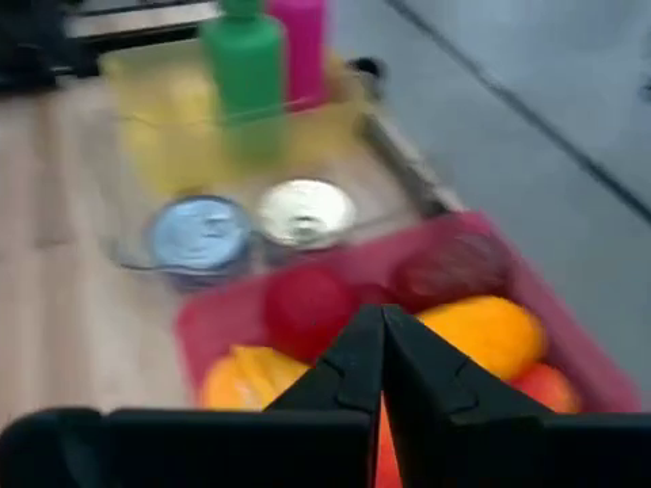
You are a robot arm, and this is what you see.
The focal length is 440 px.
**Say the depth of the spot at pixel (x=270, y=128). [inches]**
17.5in.

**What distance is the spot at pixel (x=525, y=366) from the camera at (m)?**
0.285m.

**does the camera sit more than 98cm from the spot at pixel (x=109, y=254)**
Nope.

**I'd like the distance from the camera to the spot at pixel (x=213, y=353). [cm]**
30.7cm.

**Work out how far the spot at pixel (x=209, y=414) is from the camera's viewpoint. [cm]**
3.5cm.

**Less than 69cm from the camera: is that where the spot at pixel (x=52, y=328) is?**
Yep.

